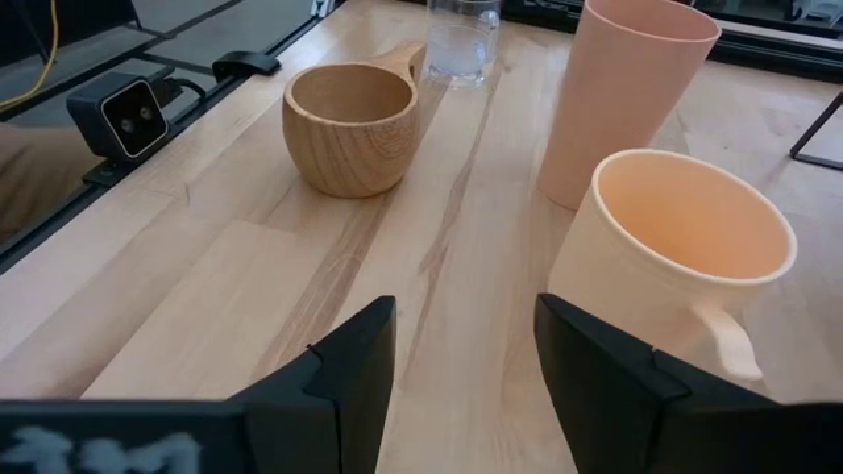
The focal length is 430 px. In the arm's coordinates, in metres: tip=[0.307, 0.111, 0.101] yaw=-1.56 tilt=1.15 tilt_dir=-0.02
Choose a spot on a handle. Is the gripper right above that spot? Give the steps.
Handle: pixel (733, 344)
Where the gripper would land: (430, 460)
Gap right in the picture ≈ 0.104 m
Gap up in the picture ≈ 0.017 m
Picture right, in the arm's axes = (cos(yaw), sin(yaw)) = (cos(-1.56), sin(-1.56)) = (0.011, -1.000)
Picture up, in the arm's axes = (-sin(yaw), cos(yaw)) = (1.000, 0.011)
Move = gap right * picture right + gap up * picture up = 0.104 * (0.011, -1.000) + 0.017 * (1.000, 0.011) = (0.018, -0.104) m
Goal = tip + move = (0.307, 0.111) + (0.018, -0.104) = (0.325, 0.007) m
Distance to move = sqrt(0.018^2 + (-0.104)^2) = 0.106 m
Lined up (within 0.02 m)? 0.106 >= 0.02, so no
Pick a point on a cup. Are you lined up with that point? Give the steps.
Cup: pixel (680, 242)
Where the gripper would land: (430, 460)
Gap right in the picture ≈ 0.132 m
Gap up in the picture ≈ 0.096 m
Picture right, in the arm's axes = (cos(yaw), sin(yaw)) = (cos(-1.56), sin(-1.56)) = (0.011, -1.000)
Picture up, in the arm's axes = (-sin(yaw), cos(yaw)) = (1.000, 0.011)
Move = gap right * picture right + gap up * picture up = 0.132 * (0.011, -1.000) + 0.096 * (1.000, 0.011) = (0.097, -0.131) m
Goal = tip + move = (0.307, 0.111) + (0.097, -0.131) = (0.404, -0.020) m
Distance to move = sqrt(0.097^2 + (-0.131)^2) = 0.163 m
Lined up (within 0.02 m)? 0.163 >= 0.02, so no
